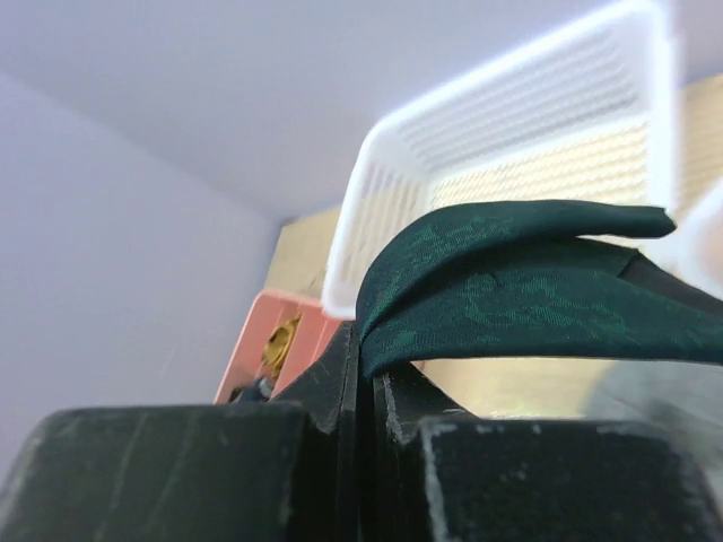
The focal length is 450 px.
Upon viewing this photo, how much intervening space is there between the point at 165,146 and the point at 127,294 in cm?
25.6

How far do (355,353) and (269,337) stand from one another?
0.580 metres

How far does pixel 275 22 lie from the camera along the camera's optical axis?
0.454 meters

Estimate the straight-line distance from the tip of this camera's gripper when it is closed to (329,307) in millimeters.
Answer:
348

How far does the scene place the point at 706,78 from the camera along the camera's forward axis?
390 millimetres

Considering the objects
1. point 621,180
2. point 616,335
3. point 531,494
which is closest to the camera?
point 531,494

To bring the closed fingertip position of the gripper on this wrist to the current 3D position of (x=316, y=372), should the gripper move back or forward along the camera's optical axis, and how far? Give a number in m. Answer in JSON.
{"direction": "back", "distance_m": 0.051}

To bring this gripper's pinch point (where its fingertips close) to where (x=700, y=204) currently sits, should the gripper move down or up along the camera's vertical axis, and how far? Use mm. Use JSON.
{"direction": "up", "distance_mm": 61}

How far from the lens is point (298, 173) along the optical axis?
725mm

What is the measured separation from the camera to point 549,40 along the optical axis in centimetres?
39.6

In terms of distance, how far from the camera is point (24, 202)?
655mm

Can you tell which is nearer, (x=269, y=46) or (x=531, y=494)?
(x=531, y=494)

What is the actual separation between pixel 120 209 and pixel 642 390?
77.9 centimetres

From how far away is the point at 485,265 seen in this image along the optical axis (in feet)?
0.357

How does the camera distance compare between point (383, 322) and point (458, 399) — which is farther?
point (458, 399)

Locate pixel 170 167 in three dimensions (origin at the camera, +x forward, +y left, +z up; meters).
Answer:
(0.802, 0.364, 0.200)

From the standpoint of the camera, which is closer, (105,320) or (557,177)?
(557,177)

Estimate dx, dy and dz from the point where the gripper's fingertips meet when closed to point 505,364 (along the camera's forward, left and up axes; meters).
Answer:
(0.282, -0.132, -0.066)

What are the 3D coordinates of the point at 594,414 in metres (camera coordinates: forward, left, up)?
(0.033, -0.017, -0.010)

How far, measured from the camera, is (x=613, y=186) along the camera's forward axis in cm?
40.9

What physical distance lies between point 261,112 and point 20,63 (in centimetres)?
35.2

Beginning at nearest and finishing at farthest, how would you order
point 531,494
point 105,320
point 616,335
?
point 531,494 < point 616,335 < point 105,320

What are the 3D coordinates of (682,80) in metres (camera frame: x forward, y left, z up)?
(0.399, -0.284, 0.179)

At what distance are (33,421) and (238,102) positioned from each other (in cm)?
54.5

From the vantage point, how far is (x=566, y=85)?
0.422 meters

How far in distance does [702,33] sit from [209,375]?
0.816 meters

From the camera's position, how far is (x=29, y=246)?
65.5cm
